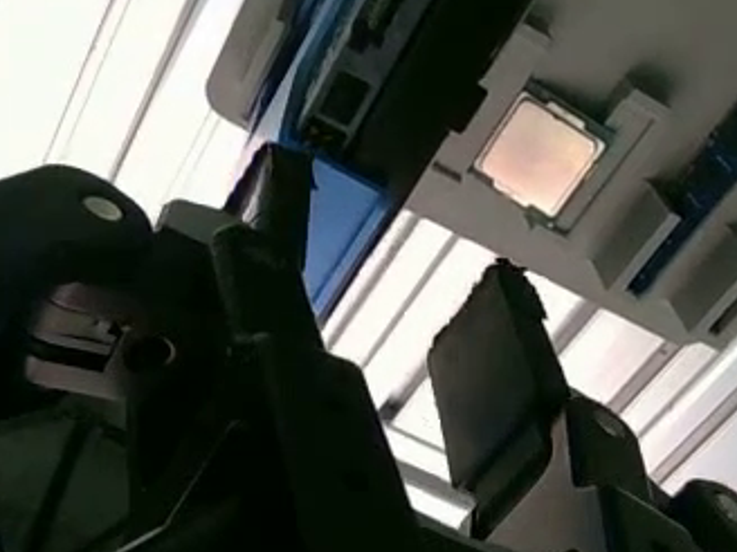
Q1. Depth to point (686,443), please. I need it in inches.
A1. 15.1 inches.

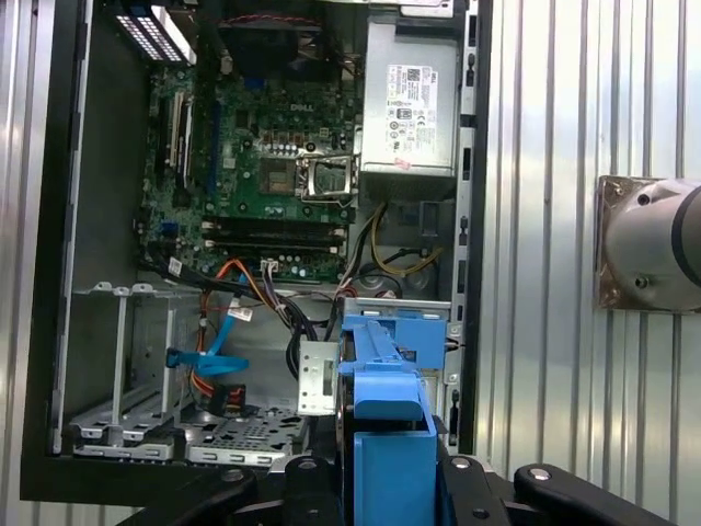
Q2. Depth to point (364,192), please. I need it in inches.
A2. 17.5 inches.

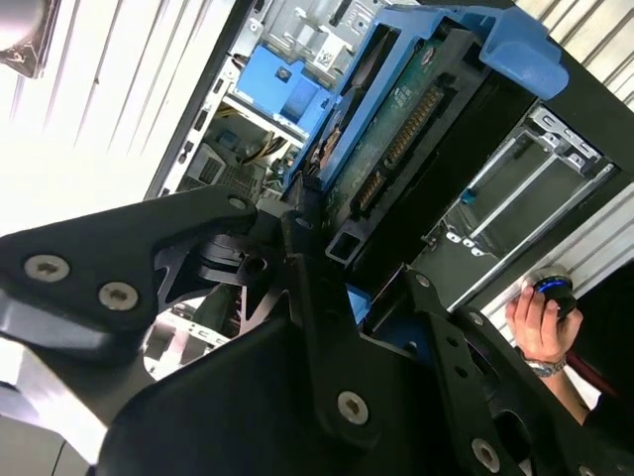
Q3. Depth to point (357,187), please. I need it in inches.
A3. 4.8 inches.

